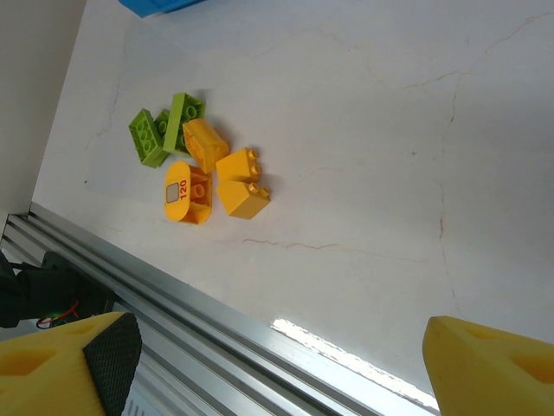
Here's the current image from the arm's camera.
Which side of the frame should the arm head for if it wants to avoid the lime green lego near (149, 145): left or right?
[A] left [B] right
B
A puck slides from the lime green lego near (149, 145) horizontally toward the left border of the image. Will it go over the image's central vertical line?
[A] no [B] yes
A
